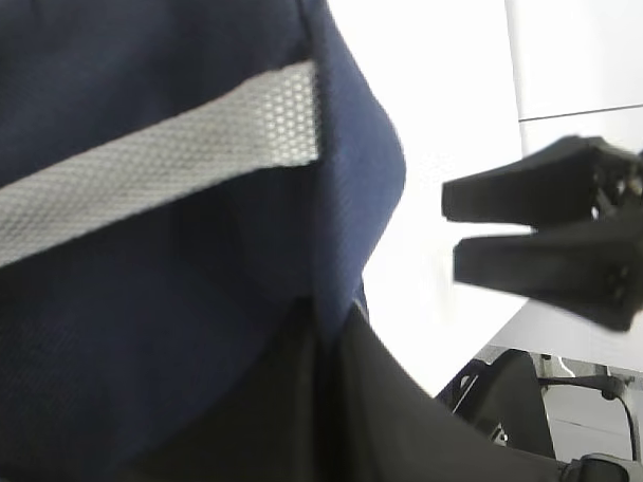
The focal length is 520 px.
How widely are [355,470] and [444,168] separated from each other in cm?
57.2

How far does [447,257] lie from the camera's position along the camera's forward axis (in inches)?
24.36

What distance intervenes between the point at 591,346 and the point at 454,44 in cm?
52.7

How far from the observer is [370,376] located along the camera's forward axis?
3.32 inches

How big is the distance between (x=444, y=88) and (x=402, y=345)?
0.301 m

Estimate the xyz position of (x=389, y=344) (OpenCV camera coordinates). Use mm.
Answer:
(69, 104, 532)

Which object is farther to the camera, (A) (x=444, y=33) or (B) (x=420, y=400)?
(A) (x=444, y=33)

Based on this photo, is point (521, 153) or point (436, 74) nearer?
point (436, 74)

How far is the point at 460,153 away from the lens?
0.638 m

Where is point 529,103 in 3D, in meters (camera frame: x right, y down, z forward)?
(0.301, -0.200, 0.754)

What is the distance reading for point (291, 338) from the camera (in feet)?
0.317

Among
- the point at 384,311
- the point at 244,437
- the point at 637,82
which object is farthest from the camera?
the point at 637,82

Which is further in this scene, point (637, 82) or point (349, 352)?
point (637, 82)

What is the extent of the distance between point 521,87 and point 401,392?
768 mm

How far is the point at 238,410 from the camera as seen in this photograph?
0.073m

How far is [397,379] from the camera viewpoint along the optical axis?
0.276ft

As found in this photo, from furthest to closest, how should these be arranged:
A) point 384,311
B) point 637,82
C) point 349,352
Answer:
point 637,82, point 384,311, point 349,352

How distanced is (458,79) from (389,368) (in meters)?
0.607

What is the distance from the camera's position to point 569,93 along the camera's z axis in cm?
72.1

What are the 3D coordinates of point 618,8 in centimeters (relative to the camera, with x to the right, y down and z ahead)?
(37.5, -29.4, 65.4)

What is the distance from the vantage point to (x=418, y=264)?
1.875 feet

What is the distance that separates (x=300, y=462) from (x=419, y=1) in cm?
59.3

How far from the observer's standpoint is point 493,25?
0.703 meters
